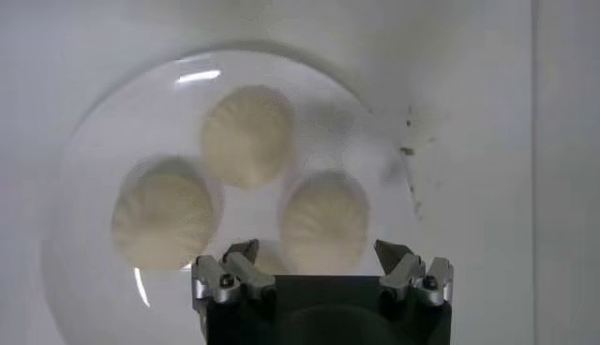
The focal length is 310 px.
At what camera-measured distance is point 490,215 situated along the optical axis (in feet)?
1.021

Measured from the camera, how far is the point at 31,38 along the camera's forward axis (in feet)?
0.823

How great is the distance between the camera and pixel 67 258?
0.239 metres

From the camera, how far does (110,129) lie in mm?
242

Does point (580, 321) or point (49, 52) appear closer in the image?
point (49, 52)

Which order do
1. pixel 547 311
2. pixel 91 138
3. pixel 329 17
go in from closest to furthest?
1. pixel 91 138
2. pixel 329 17
3. pixel 547 311

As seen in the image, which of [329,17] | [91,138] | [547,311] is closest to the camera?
[91,138]

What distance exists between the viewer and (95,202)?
0.245 m

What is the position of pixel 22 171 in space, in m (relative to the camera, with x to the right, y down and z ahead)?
(-0.229, -0.002, 0.248)

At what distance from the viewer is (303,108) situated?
10.50 inches

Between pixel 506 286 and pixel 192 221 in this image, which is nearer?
pixel 192 221

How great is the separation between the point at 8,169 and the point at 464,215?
0.407 meters

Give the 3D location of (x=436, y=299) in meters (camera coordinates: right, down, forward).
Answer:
(0.062, 0.059, 0.143)

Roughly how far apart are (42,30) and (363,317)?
1.065 ft

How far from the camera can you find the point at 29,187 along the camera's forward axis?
0.816 feet

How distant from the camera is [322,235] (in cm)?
27.8

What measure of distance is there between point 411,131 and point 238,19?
0.630ft

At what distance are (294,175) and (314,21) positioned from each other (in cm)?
14.6

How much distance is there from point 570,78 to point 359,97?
23.1 cm

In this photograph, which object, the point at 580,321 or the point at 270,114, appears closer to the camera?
the point at 270,114

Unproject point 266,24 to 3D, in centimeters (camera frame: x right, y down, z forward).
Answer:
(-3.4, -13.6, 27.9)

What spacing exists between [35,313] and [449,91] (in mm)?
417

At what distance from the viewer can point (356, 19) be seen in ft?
0.958
